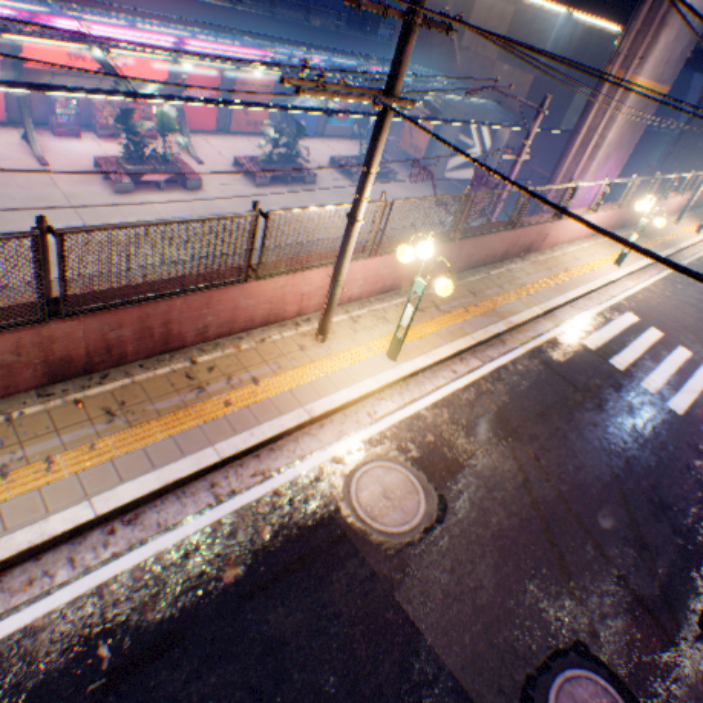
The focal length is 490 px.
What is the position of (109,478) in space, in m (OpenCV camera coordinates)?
(-2.64, 1.36, 5.96)

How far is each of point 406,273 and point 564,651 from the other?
6819 mm

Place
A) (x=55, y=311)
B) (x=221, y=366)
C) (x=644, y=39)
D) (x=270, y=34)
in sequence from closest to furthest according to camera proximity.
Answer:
(x=55, y=311) → (x=221, y=366) → (x=644, y=39) → (x=270, y=34)

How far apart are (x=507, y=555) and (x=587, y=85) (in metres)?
35.2

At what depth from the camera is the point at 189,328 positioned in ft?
24.3

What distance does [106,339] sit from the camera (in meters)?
6.66

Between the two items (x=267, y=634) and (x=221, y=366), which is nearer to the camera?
(x=267, y=634)

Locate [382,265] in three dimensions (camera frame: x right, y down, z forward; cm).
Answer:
(63, -172, 943)

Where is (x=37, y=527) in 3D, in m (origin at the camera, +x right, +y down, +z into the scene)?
(-3.05, 1.68, 5.43)

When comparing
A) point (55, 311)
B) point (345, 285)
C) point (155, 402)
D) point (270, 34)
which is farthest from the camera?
point (270, 34)

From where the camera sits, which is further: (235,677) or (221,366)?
(221,366)

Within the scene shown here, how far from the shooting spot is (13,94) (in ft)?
76.4

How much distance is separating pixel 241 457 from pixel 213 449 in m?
0.39

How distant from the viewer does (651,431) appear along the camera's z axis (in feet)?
30.6

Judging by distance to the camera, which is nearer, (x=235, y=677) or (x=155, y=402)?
(x=235, y=677)

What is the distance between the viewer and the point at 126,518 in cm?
588

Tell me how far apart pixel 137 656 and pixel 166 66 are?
28.7m

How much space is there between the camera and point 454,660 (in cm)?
555

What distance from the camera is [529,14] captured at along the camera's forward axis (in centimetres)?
2564

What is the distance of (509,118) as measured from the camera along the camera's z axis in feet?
88.5

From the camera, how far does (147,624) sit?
5224mm

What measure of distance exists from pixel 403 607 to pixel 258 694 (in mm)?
1688

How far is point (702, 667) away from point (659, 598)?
2.62ft
